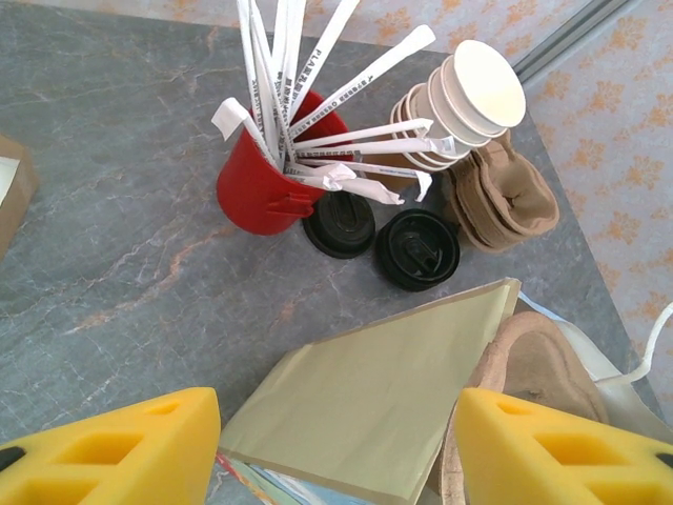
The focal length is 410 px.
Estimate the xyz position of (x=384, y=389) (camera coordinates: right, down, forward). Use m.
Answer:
(0.024, 0.061, 0.186)

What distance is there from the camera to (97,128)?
0.381 metres

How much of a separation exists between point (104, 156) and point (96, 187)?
3.3cm

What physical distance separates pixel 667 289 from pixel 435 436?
2.371ft

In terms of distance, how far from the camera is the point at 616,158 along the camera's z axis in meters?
0.689

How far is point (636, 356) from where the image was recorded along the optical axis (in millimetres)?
657

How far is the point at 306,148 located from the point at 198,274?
15.2 cm

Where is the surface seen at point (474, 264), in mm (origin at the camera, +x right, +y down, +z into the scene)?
(191, 15, 552)

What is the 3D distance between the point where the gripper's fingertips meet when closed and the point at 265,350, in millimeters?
306

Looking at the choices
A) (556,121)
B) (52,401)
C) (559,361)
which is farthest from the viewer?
(556,121)

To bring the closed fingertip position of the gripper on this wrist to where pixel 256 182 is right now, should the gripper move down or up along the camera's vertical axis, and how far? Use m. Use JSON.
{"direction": "up", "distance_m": 0.093}

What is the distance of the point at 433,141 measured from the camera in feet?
0.994

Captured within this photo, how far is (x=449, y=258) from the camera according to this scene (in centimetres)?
46.6

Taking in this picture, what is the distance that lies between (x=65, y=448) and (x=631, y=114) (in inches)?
32.95

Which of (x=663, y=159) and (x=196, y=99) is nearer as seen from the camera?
(x=196, y=99)

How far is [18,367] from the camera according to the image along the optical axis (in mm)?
300

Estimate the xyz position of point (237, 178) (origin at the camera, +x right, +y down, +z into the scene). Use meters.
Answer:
(-0.083, -0.066, 0.362)

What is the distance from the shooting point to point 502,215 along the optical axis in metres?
0.456

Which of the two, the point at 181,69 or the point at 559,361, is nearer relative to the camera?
the point at 559,361

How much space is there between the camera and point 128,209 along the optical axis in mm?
371

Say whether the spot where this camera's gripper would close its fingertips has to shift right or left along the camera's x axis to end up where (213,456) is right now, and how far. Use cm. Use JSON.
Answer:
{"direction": "left", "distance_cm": 2.7}

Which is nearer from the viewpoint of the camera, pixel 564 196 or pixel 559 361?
pixel 559 361

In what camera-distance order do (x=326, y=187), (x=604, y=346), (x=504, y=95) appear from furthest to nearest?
(x=604, y=346) → (x=504, y=95) → (x=326, y=187)

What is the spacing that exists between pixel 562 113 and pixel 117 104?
2.409ft

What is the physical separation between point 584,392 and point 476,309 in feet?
0.215

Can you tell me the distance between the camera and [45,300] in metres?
0.321

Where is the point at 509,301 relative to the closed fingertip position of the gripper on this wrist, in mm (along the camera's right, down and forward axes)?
(72, -15, 76)
